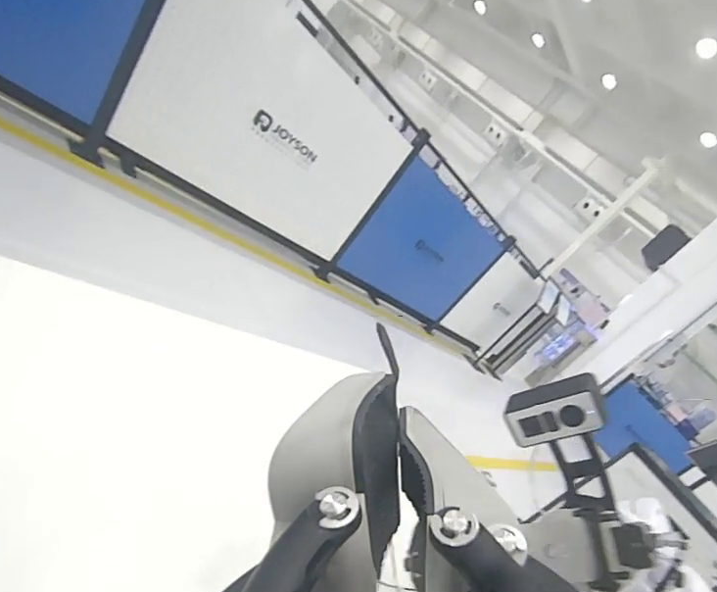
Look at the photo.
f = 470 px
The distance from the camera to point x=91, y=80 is 1936mm.
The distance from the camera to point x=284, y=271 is 2429mm.
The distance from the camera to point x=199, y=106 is 2082mm.
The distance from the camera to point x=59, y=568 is 255mm.
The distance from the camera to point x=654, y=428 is 3104mm.
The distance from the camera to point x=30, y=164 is 1705mm.
